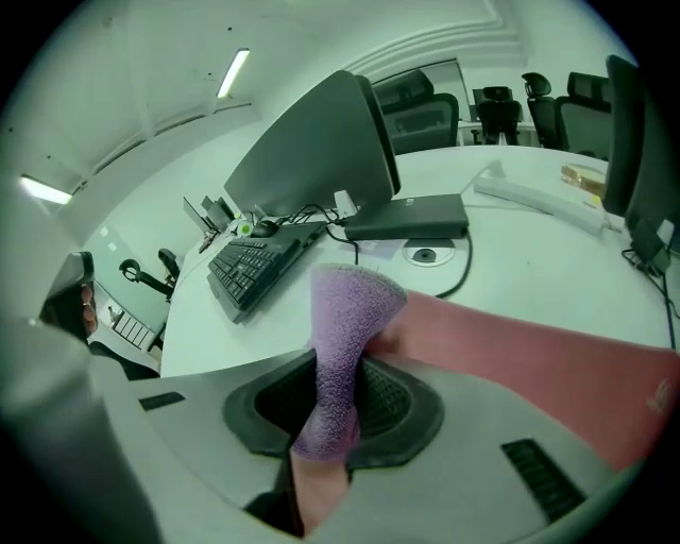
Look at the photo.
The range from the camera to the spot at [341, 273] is 0.097 m.
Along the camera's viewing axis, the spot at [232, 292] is 0.230 m out.
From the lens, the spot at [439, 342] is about 0.111 m away.
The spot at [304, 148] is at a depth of 0.286 m.
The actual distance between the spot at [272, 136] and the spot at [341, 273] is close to 0.398 m.
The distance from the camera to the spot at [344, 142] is 0.238 m.
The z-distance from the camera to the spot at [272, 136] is 0.295 m.
